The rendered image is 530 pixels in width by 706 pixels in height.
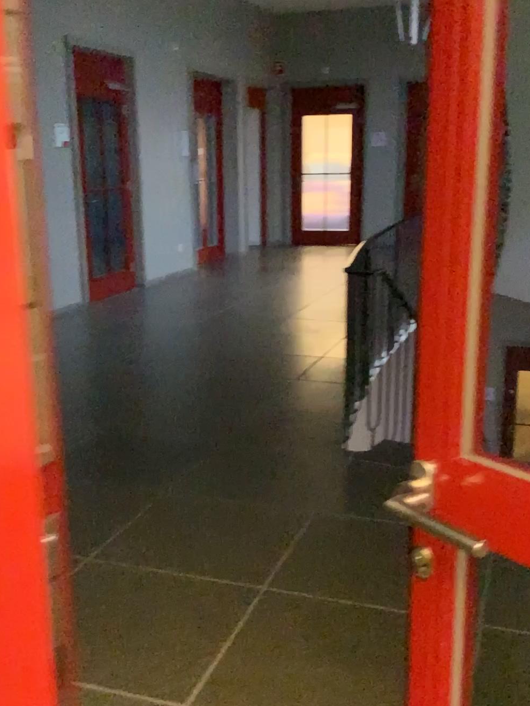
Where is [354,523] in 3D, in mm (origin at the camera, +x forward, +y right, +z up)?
(3455, 362, -691)

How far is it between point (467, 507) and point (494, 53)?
1.68 feet

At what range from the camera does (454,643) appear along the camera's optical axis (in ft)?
3.68

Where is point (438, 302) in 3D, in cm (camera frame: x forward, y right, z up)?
(101, 20, 6)

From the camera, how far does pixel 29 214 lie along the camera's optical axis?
21.9 inches

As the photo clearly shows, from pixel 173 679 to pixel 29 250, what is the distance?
2.09 metres

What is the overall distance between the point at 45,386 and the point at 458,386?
0.61 meters

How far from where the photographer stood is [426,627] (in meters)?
1.10

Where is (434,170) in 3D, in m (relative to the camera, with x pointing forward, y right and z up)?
(0.98, 0.19, 0.21)

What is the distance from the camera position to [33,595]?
0.55m

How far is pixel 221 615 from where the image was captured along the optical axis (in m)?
2.73

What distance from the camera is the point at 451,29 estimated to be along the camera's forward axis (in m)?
0.93

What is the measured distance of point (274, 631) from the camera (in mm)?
2638

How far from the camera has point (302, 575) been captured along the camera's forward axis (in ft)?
9.86

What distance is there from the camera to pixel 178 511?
3.53 meters
